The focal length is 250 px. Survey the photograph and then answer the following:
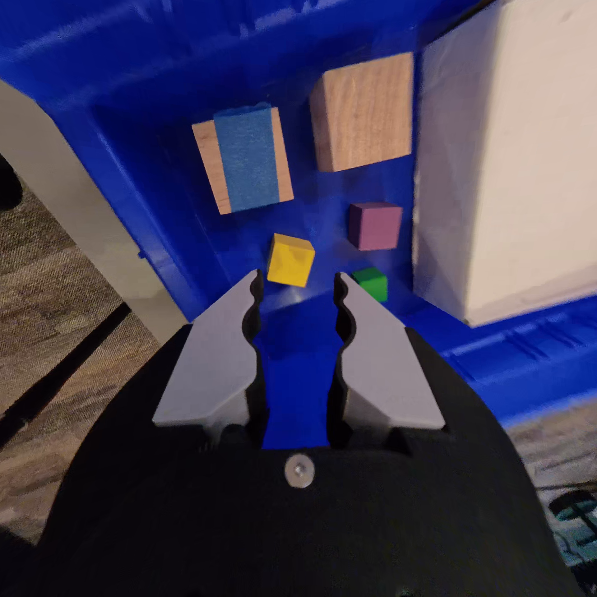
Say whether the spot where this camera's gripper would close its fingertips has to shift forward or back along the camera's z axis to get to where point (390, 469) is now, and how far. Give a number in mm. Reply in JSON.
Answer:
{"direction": "back", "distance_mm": 103}

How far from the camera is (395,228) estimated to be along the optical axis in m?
0.15

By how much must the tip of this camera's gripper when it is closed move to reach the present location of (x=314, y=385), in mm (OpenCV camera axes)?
(11, 81, 39)

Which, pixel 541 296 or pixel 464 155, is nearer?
pixel 464 155

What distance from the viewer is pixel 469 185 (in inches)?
5.02

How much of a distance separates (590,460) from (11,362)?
370.8 centimetres

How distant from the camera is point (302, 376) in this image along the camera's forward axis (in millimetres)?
201

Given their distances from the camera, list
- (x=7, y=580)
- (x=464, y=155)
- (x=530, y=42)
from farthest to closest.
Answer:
(x=7, y=580), (x=464, y=155), (x=530, y=42)

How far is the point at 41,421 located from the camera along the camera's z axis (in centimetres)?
110.8

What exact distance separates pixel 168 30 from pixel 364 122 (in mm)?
81

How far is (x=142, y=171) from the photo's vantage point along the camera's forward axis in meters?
0.12

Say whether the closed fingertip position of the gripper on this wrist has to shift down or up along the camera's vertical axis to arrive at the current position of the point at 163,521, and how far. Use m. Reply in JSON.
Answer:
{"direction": "down", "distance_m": 0.053}

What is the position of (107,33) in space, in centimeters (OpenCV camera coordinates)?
(-5.4, -7.5, 7.1)

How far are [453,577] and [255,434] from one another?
0.487ft

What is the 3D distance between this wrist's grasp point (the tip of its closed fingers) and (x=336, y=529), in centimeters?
12.3

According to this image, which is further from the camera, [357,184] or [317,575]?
[357,184]

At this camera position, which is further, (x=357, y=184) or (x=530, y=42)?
(x=357, y=184)

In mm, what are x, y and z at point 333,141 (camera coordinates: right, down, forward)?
(16, -74, 119)

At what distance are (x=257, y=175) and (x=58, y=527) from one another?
129 mm

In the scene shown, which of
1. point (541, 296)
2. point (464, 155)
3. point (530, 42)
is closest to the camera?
point (530, 42)

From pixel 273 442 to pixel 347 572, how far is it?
13.8 centimetres

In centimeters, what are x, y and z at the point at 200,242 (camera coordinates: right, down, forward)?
(-6.1, -3.5, 15.7)

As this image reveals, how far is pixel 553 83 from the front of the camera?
105mm

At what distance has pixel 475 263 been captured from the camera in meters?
0.14

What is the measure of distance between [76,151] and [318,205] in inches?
4.84

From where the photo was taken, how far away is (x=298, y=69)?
131 mm

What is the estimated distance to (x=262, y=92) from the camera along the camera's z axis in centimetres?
13.6
